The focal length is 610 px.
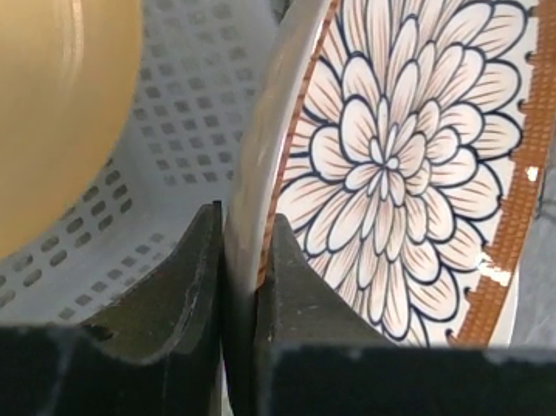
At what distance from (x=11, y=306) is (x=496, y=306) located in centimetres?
22.1

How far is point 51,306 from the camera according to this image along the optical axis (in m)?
0.30

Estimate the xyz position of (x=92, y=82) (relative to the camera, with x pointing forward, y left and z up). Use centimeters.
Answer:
(25.0, 7.8, 5.3)

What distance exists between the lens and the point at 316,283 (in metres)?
0.10

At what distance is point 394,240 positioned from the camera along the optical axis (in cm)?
22.0

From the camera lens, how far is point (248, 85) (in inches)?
11.16

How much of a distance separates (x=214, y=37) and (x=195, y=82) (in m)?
0.03

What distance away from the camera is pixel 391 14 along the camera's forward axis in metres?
0.17

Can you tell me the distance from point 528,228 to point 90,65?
198mm

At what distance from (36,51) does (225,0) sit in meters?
0.08

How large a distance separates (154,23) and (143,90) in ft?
0.13

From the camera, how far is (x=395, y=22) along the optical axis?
178 millimetres

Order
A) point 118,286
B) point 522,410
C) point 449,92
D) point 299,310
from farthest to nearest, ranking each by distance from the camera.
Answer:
point 118,286 → point 449,92 → point 299,310 → point 522,410

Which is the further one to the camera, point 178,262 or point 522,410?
point 178,262

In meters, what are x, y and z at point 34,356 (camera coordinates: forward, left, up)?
(0.034, 0.013, -0.008)

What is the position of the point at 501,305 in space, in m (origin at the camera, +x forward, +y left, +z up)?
(0.254, -0.092, -0.040)

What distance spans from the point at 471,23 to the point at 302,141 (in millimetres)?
98

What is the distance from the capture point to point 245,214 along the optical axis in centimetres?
10.6

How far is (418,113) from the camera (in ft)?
0.68

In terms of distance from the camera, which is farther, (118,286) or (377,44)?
(118,286)

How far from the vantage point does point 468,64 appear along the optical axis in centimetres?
22.5

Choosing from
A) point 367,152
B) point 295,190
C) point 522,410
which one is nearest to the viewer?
point 522,410

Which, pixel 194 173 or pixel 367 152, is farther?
pixel 194 173
